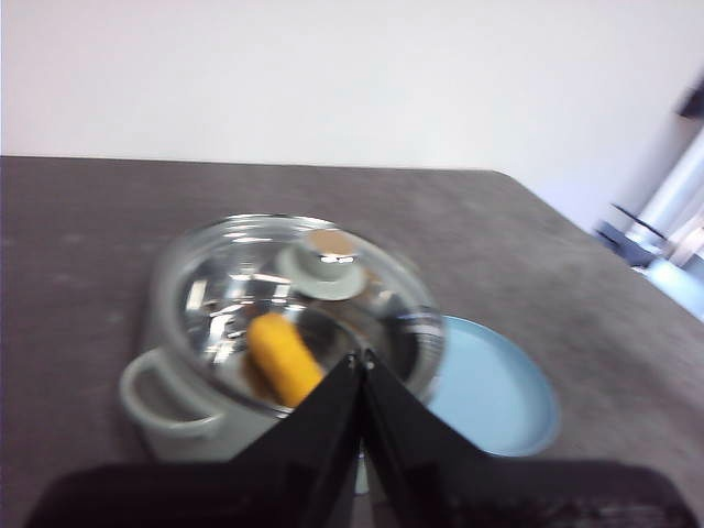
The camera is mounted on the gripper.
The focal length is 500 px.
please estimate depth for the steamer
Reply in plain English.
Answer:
17.9 inches from the camera.
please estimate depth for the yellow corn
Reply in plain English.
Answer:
17.5 inches from the camera.
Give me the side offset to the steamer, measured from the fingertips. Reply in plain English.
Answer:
5.0 inches left, more or less.
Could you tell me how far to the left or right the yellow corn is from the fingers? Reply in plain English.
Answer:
Probably 2.7 inches left.
